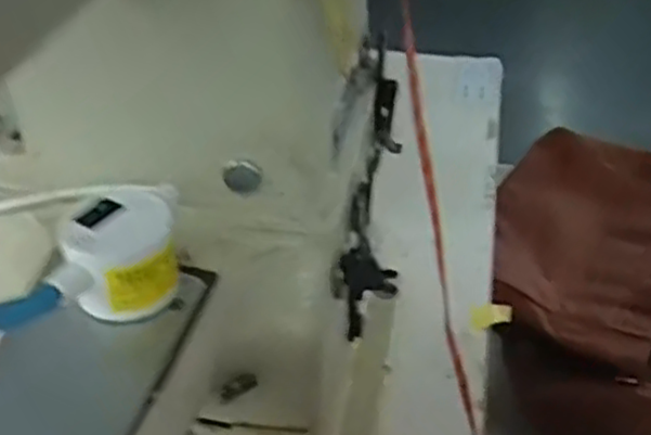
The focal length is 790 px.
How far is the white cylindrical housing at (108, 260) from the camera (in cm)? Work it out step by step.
Endpoints: (116, 186), (116, 322)
Physical size: about 4.6 cm
Size in the image = 322 - 186 = 136 px
Depth = focal length * physical size / size in the image = 790 * 4.6 / 136 = 26.7 cm
